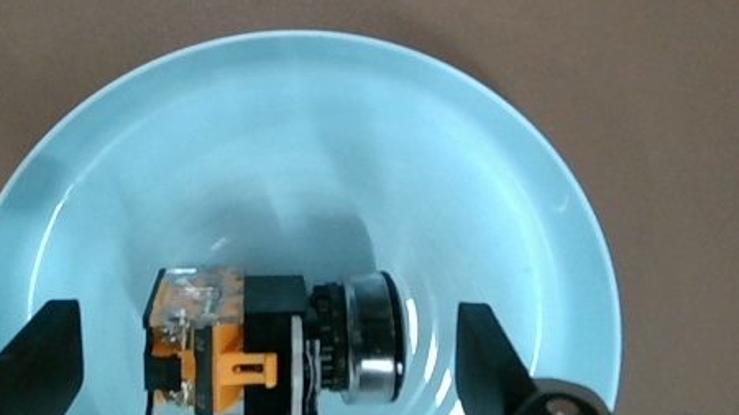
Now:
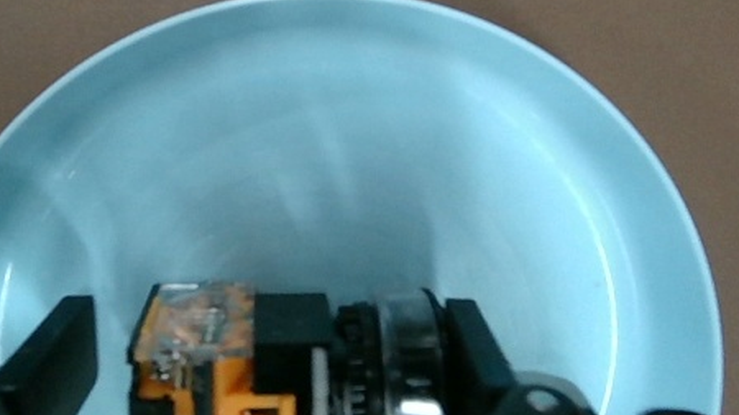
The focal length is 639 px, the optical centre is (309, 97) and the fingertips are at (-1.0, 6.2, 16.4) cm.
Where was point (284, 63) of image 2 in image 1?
[268, 87]
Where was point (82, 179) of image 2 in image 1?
[101, 181]
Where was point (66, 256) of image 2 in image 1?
[87, 244]
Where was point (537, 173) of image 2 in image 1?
[475, 178]
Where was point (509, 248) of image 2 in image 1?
[452, 238]
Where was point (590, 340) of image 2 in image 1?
[520, 315]
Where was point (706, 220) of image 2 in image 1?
[616, 217]
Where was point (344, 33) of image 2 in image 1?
[317, 65]
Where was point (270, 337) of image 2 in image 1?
[257, 308]
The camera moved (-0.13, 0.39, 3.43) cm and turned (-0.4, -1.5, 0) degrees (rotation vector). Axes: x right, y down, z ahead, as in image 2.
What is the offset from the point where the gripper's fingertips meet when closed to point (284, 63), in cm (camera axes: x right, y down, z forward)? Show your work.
Match in image 1: (268, 87)
Lens distortion: small
Without the rotation = (268, 87) rotated by (0.4, 1.5, 0) degrees = (285, 83)
Parallax in y = 83 - 63 = 20 px
Pixels from centre = 83 - 97 = -14 px
Depth = (focal length * move down - pixels from centre * move ahead) / parallax = (639 * 0.39 - (-14) * 3.43) / 20 = (249.21 - (-48.02)) / 20 = 297.23 / 20 = 14.9 cm
Right of the camera = (x - centre x) * depth / focal length = (284 - 309) * 14.9 / 639 = -0.6 cm
Down from the camera = (y - centre y) * depth / focal length = (63 - 97) * 14.9 / 639 = -0.8 cm
From the fingertips = (right, down, depth) - fingertips = (-0.6, -0.8, 14.9) - (-1.0, 6.2, 16.4) = (0.4, -7.0, -1.5) cm
Between the fingers? no
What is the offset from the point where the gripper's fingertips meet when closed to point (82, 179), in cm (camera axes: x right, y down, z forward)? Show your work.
Match in image 1: (101, 181)
Lens distortion: small
Without the rotation = (101, 181) rotated by (0.4, 1.5, 0) degrees = (120, 176)
Parallax in x = 120 - 82 = 38 px
Pixels from centre = 120 - 309 = -189 px
Depth = (focal length * move right - pixels from centre * move ahead) / parallax = (639 * (-0.13) - (-189) * 3.43) / 38 = (-83.07 - (-648.27)) / 38 = 565.2 / 38 = 14.9 cm
Right of the camera = (x - centre x) * depth / focal length = (82 - 309) * 14.9 / 639 = -5.3 cm
Down from the camera = (y - centre y) * depth / focal length = (179 - 97) * 14.9 / 639 = 1.9 cm
From the fingertips = (right, down, depth) - fingertips = (-5.3, 1.9, 14.9) - (-1.0, 6.2, 16.4) = (-4.3, -4.3, -1.5) cm
Between the fingers? no
